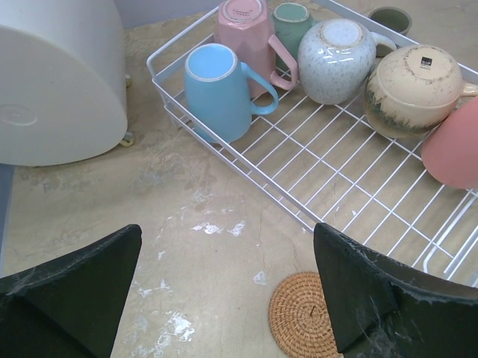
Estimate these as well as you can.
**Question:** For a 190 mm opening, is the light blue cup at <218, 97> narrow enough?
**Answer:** yes

